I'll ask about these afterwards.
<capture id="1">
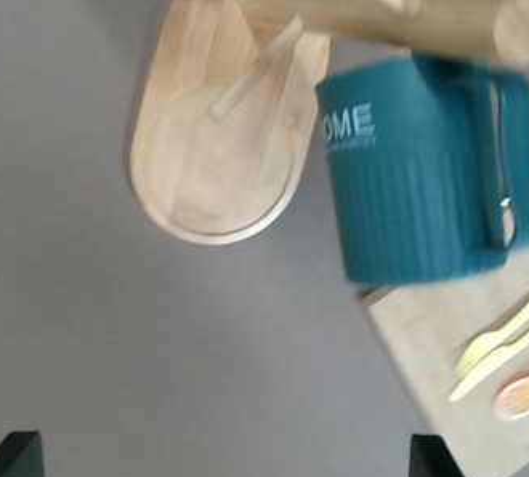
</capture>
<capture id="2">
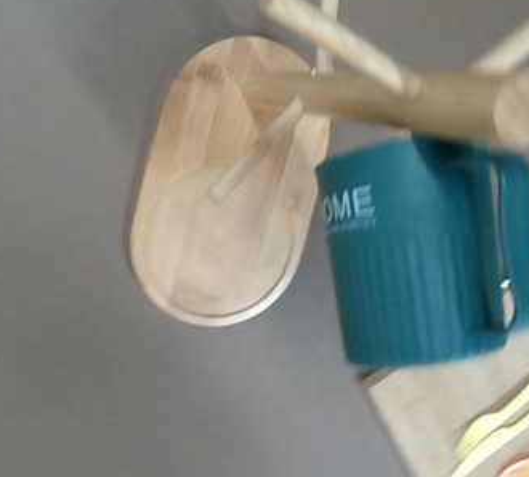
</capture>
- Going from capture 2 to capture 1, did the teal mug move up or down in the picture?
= up
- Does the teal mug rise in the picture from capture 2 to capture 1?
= yes
